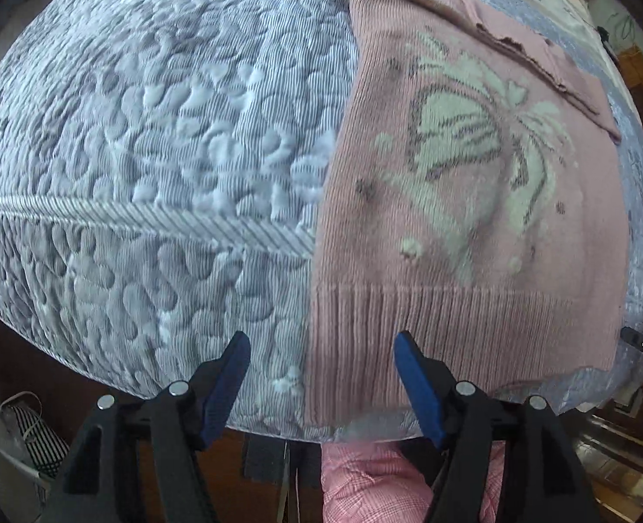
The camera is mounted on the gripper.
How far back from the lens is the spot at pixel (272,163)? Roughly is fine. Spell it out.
Fourteen centimetres
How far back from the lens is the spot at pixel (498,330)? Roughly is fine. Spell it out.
Fifteen centimetres
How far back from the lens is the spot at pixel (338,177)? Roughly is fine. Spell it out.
Thirteen centimetres
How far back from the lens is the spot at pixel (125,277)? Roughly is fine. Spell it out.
Twelve centimetres
